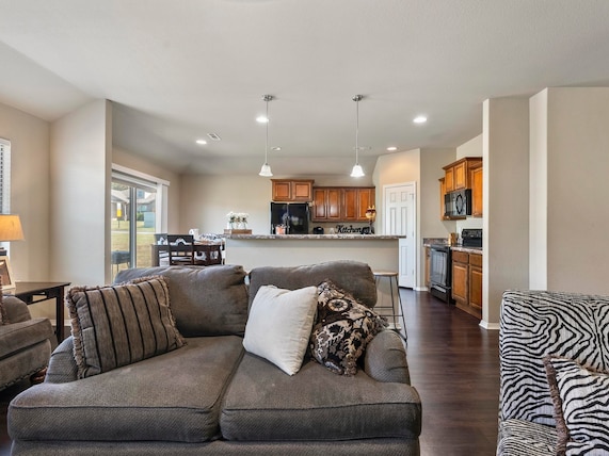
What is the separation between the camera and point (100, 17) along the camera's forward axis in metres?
2.23

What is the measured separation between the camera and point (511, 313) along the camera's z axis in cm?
122

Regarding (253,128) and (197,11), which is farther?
(253,128)

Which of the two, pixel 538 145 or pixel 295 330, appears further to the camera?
pixel 538 145

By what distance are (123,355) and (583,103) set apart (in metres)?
4.56

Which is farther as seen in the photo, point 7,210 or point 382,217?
point 382,217

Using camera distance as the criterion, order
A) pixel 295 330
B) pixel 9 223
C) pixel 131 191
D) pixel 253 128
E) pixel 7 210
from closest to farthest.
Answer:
pixel 295 330 → pixel 9 223 → pixel 7 210 → pixel 253 128 → pixel 131 191

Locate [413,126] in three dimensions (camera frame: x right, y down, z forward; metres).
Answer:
(1.60, -1.49, 4.63)

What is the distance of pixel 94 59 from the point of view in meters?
2.77

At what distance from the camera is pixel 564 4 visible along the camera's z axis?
6.88ft

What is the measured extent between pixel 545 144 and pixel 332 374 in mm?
3398

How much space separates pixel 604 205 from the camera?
320 centimetres

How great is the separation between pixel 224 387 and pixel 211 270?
80 centimetres

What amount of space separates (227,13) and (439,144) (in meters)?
4.54

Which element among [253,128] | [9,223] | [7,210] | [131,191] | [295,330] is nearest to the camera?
[295,330]

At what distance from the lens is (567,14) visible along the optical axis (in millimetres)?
2186

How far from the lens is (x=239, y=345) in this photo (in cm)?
183

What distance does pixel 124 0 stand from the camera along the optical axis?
2063 mm

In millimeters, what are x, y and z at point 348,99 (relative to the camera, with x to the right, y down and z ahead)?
(508, -1486, 3656)

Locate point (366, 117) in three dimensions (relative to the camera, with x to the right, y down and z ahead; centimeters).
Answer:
(84, -149, 427)

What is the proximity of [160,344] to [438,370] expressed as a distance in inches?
84.5

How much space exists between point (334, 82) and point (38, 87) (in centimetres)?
293

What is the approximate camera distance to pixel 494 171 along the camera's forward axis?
3.61 meters
